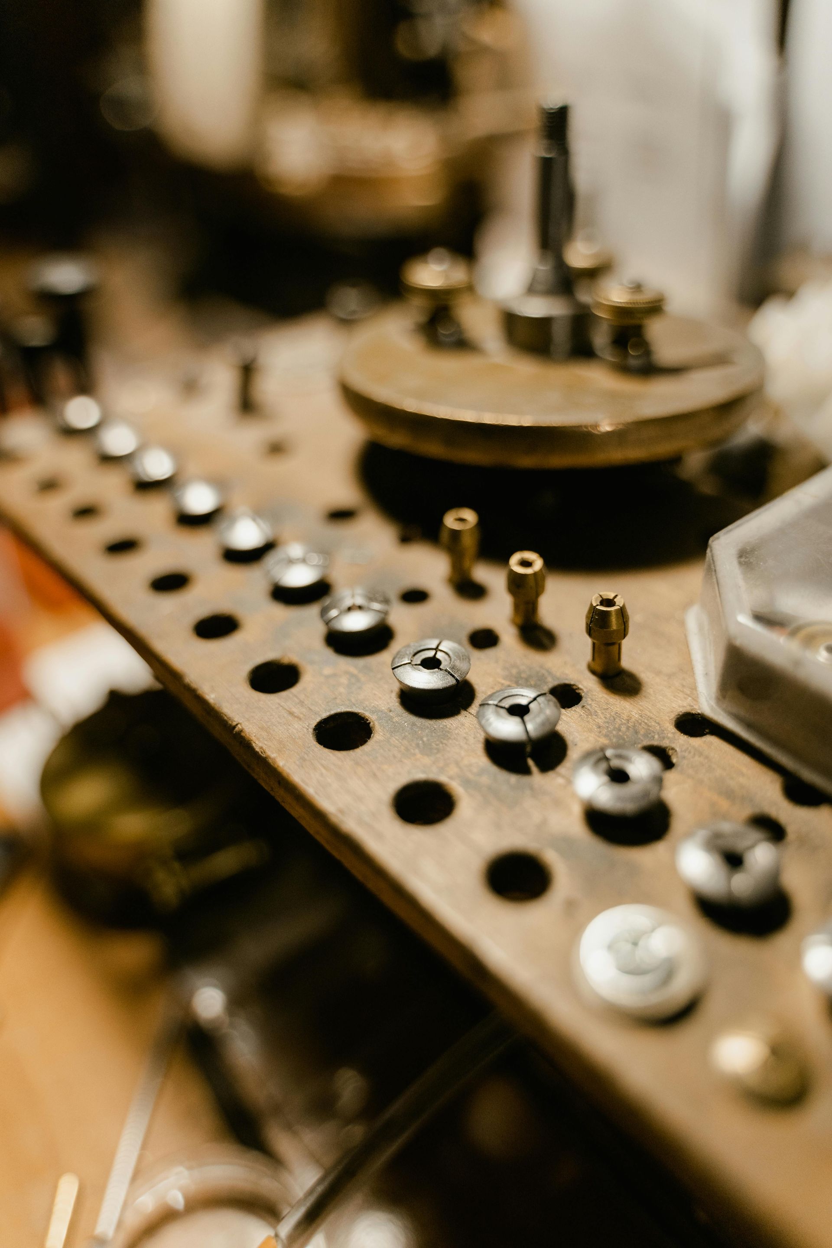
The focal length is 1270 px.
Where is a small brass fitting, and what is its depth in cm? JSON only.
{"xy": [438, 292], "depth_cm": 22.1}
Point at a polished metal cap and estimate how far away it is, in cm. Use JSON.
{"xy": [641, 962], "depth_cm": 14.0}
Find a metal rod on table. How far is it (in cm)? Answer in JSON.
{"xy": [554, 201], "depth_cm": 21.4}
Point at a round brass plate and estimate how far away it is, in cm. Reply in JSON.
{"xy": [547, 392], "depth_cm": 20.3}
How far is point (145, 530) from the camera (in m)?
0.215
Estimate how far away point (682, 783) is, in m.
0.160
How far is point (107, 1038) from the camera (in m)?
0.254
